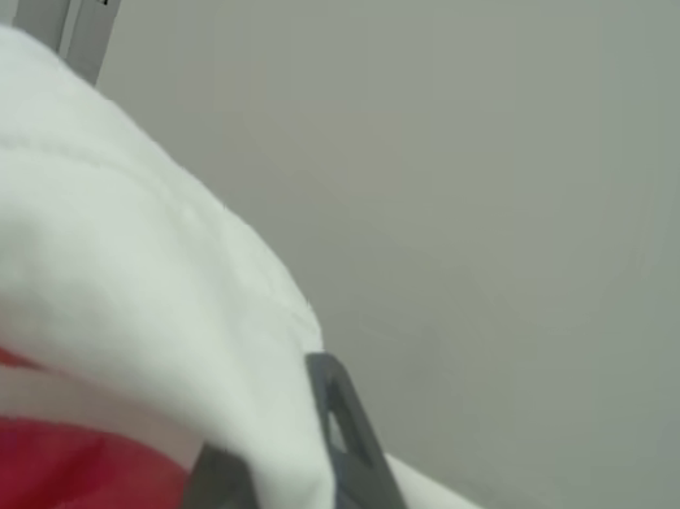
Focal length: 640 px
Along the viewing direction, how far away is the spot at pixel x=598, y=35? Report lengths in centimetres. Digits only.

55.0

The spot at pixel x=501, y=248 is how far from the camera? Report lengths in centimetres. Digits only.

63.3

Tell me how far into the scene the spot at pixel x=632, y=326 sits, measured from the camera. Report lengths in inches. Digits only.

26.6

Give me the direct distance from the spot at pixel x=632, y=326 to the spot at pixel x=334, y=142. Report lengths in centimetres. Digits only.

35.7

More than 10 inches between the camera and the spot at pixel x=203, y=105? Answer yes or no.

Yes

